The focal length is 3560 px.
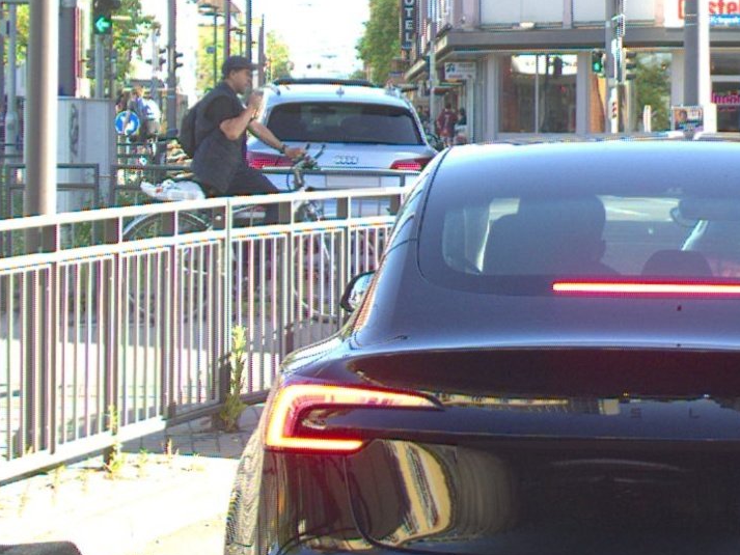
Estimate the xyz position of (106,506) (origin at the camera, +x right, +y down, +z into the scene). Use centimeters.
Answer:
(-90, 78, 1220)

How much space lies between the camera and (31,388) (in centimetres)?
1202

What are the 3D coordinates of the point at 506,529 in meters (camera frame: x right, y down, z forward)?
(0.26, 0.48, 6.85)

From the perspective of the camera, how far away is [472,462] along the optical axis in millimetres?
6879

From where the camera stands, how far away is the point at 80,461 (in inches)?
488

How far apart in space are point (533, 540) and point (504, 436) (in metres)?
0.21

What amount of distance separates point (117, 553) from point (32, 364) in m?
0.91

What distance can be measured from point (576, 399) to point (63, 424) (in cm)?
570

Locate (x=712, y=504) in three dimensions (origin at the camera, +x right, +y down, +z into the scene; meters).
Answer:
(0.66, 0.43, 6.83)

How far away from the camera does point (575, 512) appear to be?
689cm

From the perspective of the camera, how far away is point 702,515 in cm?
688

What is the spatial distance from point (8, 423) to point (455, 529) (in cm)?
499

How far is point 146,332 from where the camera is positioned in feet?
43.3

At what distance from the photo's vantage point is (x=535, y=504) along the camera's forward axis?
688 centimetres

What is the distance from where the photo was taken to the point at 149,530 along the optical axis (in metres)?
11.7

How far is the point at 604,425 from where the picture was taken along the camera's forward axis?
693cm
